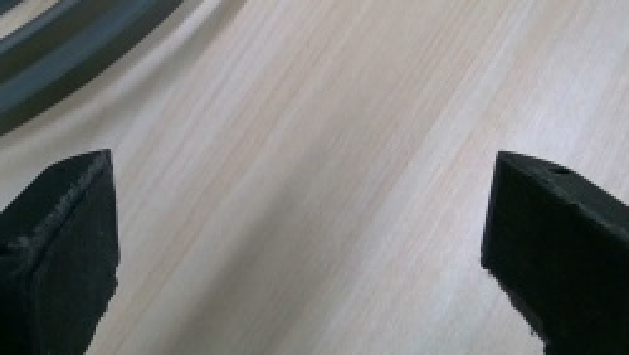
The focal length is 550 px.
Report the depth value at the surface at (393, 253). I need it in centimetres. I'd estimate 16.5 cm.
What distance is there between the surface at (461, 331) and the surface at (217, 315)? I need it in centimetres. I'd say 7.0 cm.
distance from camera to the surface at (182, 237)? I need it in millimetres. It's about 156 mm away.
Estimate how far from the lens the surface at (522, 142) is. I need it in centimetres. I'd estimate 17.8 cm.
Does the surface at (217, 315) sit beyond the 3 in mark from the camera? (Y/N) Y
